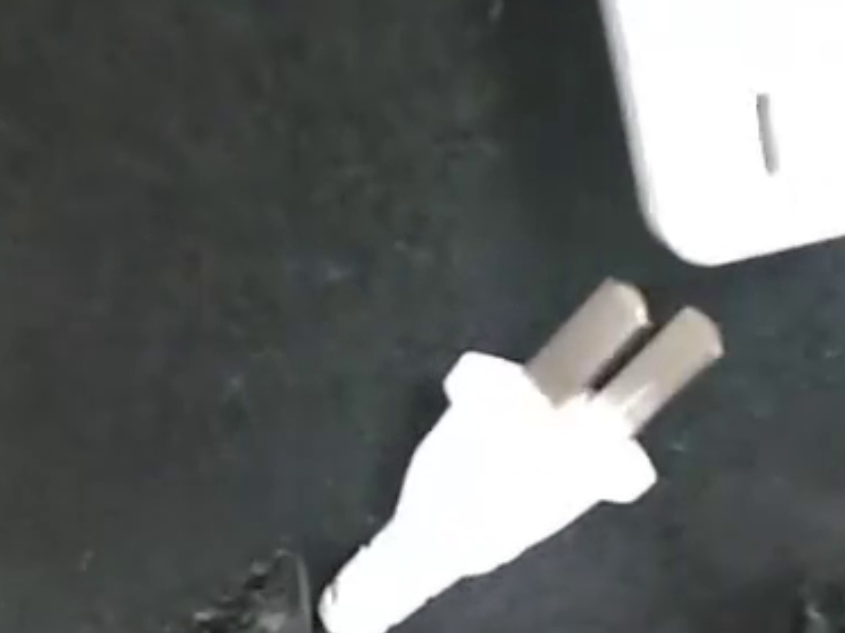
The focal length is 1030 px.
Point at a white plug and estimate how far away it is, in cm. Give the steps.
Pixel: (544, 470)
Edges: (458, 362), (551, 534)
Span in the image = √((551 - 458)² + (534 - 362)²) = 196 px
Physical span ≈ 2.3 cm
Depth = focal length × physical span / span in the image = 1030 × 2.3 / 196 = 12.1 cm
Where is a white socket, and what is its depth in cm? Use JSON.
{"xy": [827, 82], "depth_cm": 8.1}
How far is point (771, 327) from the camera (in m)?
0.111
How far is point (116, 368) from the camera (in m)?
0.114
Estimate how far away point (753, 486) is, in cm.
11.9
